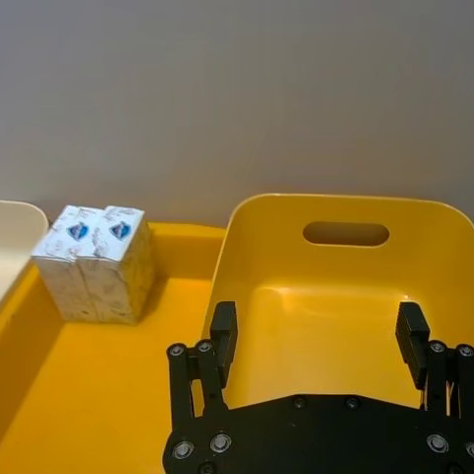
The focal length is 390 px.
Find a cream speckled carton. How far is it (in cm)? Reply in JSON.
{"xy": [116, 261], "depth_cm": 30.5}
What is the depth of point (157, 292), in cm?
40.1
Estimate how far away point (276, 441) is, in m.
0.110
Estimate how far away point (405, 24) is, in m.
0.245
